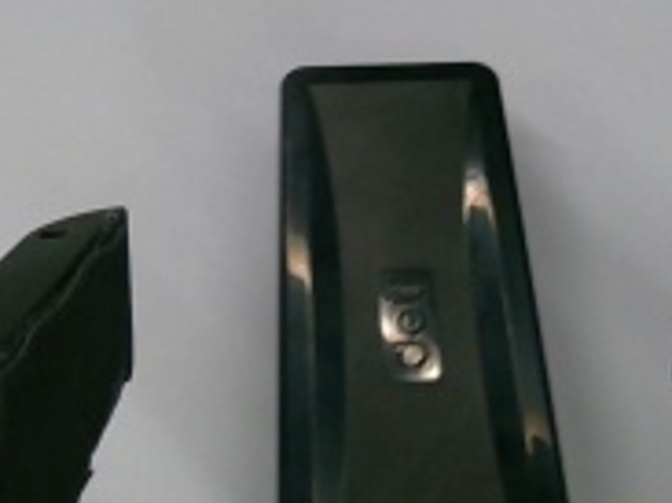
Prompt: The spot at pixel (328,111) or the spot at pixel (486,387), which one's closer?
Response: spot at pixel (486,387)

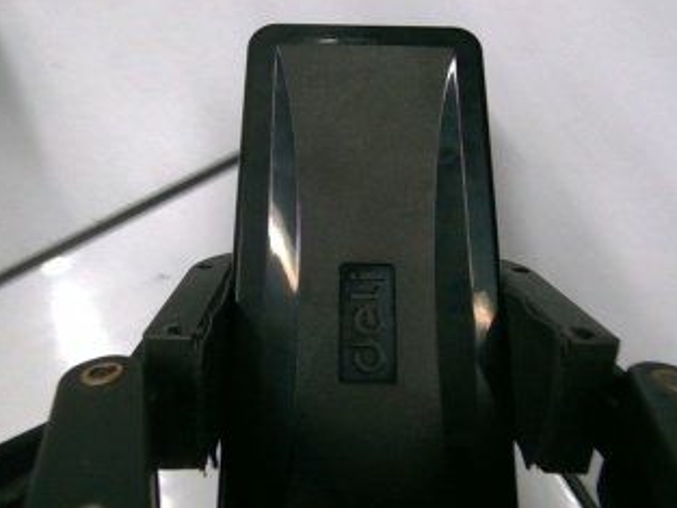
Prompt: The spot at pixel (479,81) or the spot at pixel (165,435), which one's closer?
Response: spot at pixel (165,435)

